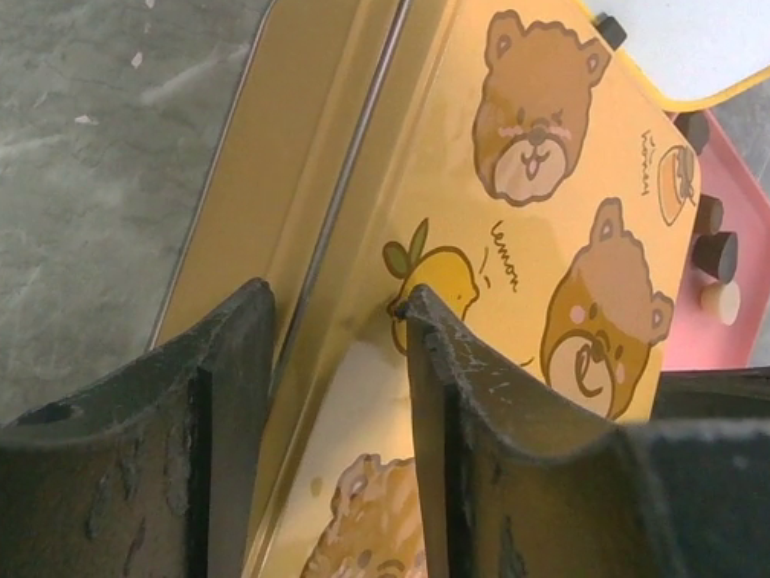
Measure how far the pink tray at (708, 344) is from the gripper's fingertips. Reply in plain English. The distance from the fingertips to the pink tray at (708, 344) is 37.8 centimeters.
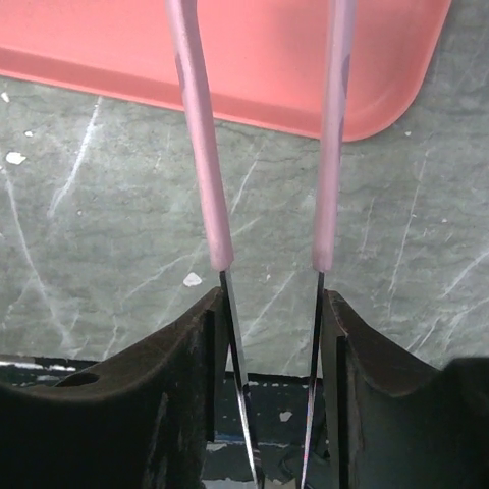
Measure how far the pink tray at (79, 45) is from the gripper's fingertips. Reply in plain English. The distance from the fingertips to the pink tray at (79, 45) is 13.7 centimeters.
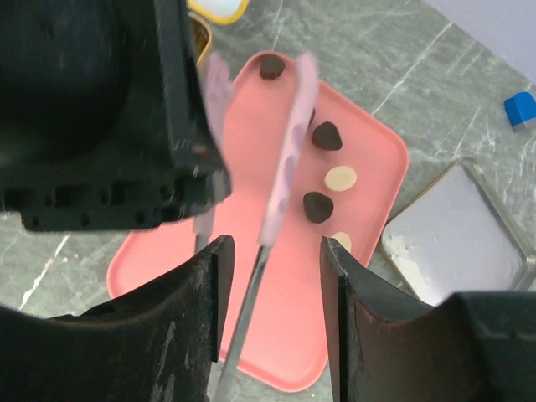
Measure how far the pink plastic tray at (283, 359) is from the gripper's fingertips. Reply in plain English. The distance from the fingertips to the pink plastic tray at (283, 359) is 24.4 centimeters.
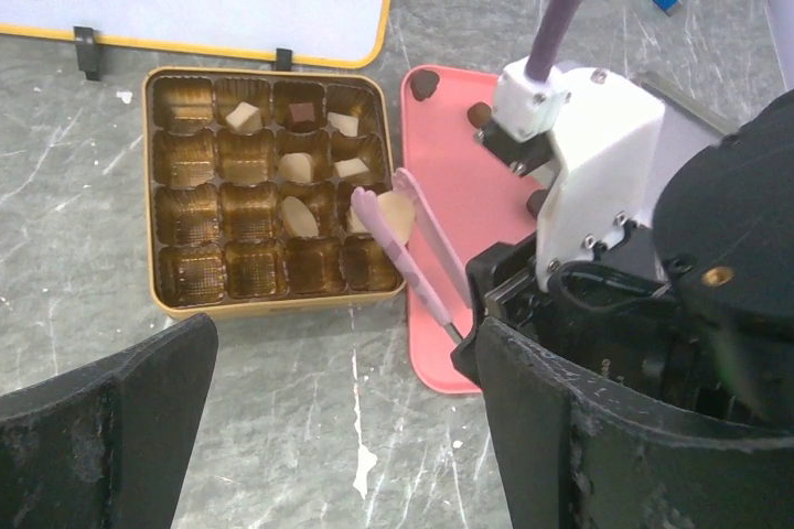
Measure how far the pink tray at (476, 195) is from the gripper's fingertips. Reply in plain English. The distance from the fingertips to the pink tray at (476, 195) is 33.5 centimeters.
